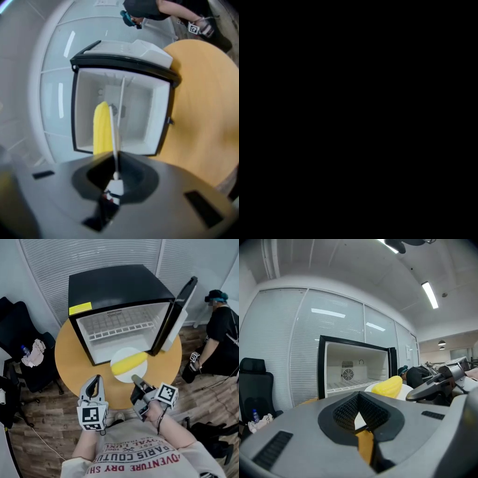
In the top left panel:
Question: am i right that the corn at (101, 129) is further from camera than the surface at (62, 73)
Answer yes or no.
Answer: No

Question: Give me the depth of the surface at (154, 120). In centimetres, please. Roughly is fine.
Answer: Roughly 37 centimetres from the viewpoint.

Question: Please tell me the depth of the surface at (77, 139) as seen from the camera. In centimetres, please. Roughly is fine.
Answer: Estimated at 29 centimetres.

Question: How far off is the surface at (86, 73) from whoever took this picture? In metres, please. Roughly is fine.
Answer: Depth: 0.25 metres.

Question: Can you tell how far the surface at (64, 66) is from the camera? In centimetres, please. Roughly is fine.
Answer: Depth: 70 centimetres.

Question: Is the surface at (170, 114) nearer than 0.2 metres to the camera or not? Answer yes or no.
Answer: No

